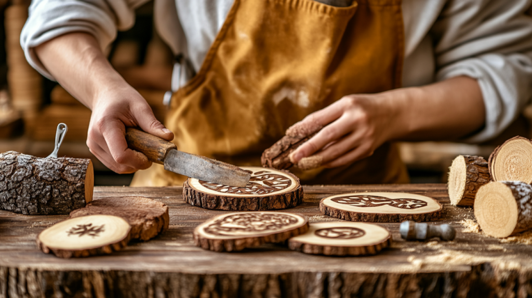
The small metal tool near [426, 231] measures 2.0 cm across.
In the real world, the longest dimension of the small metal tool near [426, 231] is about 7.0 cm.
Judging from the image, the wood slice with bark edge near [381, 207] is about 16.7 cm long.
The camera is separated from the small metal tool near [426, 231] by 74.4 cm.
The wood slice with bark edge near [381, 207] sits 84.1 cm from the camera.
